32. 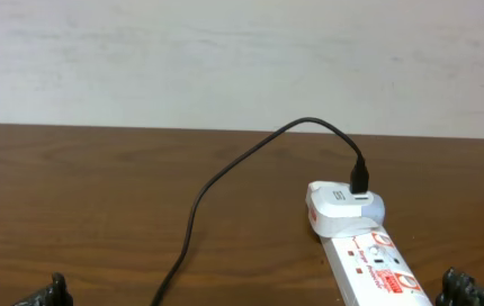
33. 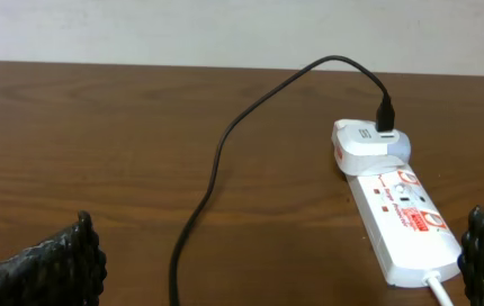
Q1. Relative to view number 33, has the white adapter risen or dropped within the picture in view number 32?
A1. dropped

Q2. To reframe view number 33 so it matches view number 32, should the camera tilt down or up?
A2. up

